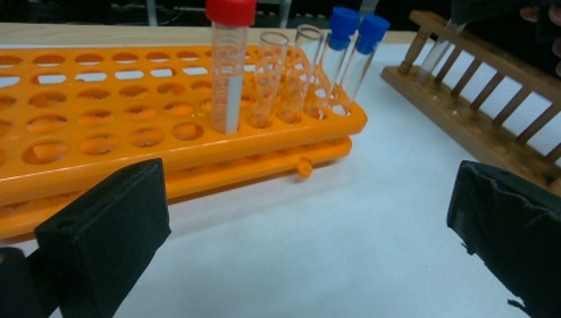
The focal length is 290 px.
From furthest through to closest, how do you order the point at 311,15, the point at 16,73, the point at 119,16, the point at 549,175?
the point at 311,15
the point at 119,16
the point at 549,175
the point at 16,73

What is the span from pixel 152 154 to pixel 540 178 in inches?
13.02

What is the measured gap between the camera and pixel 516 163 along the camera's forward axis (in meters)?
0.28

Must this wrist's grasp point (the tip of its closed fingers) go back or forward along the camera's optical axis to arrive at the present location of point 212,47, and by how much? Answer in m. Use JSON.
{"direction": "forward", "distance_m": 0.023}

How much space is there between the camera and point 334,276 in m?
0.17

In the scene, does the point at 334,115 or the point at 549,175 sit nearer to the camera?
the point at 334,115

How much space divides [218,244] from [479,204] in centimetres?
13.8

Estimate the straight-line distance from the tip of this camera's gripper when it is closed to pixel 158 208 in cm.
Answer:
5.5

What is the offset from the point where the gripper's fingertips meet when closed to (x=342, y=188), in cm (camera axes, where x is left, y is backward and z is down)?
(-3.9, -11.3, 1.6)

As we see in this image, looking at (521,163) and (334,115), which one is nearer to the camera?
(334,115)

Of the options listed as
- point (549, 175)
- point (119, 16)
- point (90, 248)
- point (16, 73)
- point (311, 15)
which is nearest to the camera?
point (90, 248)

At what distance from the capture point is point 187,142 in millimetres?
161

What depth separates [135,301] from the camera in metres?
0.14

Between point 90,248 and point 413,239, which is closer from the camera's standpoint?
point 90,248

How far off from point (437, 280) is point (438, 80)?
0.917ft

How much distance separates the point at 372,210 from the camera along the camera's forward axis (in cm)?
21.7

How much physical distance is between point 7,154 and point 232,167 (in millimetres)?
110

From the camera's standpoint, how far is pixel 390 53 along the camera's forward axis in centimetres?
45.8

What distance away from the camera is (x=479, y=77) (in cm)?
45.6

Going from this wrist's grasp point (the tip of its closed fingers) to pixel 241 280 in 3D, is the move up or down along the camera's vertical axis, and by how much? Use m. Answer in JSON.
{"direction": "down", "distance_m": 0.060}

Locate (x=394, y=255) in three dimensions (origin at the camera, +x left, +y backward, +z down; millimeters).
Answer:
(-77, -192, 64)

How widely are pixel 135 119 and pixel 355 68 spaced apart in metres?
0.14

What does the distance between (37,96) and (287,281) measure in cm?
18.0

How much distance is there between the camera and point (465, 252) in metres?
0.21

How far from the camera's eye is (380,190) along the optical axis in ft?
0.77

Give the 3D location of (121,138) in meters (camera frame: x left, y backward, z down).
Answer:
(0.085, -0.153, -0.011)

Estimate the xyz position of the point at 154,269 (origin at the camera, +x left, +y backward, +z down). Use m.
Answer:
(0.068, -0.155, 0.060)
